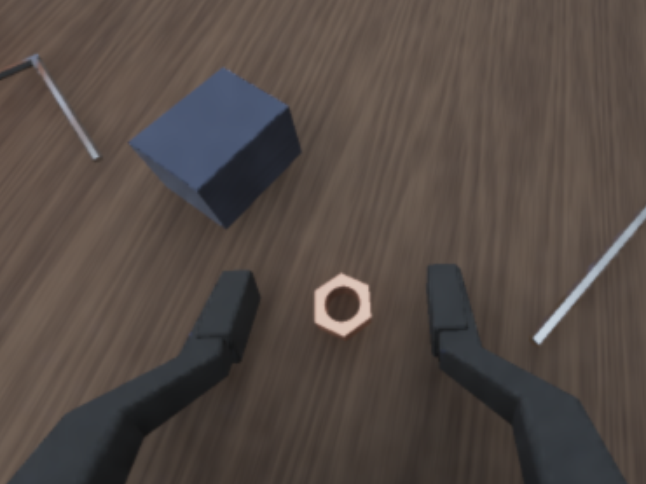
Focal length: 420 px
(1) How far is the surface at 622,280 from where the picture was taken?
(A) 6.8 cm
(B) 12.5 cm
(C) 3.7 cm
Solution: B
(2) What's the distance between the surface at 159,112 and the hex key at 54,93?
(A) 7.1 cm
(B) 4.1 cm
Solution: B
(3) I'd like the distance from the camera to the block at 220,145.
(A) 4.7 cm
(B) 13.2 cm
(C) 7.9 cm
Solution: B
